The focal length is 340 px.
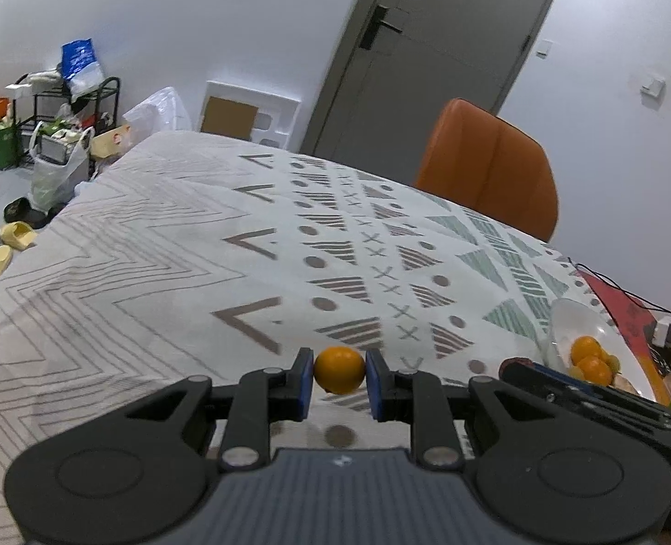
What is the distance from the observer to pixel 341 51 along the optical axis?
4.316ft

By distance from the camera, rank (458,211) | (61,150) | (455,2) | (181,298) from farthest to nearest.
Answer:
1. (455,2)
2. (61,150)
3. (458,211)
4. (181,298)

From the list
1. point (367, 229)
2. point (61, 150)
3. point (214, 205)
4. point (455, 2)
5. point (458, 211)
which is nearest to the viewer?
point (214, 205)

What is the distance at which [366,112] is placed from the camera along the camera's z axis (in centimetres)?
151.7

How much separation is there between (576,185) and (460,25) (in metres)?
0.929

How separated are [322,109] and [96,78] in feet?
3.728

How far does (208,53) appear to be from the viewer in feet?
4.100

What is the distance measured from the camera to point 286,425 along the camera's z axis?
0.167 m

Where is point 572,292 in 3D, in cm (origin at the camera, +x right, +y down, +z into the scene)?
(36.8, 3.1, 44.0)

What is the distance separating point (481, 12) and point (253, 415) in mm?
1840

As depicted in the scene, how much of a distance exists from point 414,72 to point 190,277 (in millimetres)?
1587

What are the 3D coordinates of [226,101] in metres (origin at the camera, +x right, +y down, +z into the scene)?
(-0.499, -0.780, 1.374)

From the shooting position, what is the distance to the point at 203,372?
16.9 centimetres

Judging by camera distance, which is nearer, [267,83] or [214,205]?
[214,205]

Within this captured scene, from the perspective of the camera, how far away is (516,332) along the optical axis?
29.9 centimetres

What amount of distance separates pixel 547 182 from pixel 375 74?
1007mm

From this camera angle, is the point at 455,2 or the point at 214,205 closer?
the point at 214,205

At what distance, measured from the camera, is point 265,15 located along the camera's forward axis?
117.4 cm

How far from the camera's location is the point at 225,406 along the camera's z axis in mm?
90

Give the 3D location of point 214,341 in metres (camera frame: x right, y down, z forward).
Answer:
(-0.069, 0.039, 0.185)

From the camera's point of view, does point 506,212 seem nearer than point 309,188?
No

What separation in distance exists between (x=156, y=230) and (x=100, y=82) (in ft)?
5.206

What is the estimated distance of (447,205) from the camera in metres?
0.489
